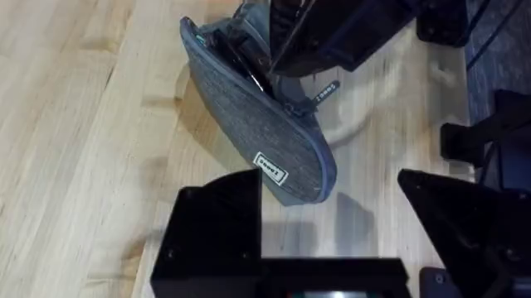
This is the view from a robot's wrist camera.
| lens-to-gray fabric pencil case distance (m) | 0.27 |
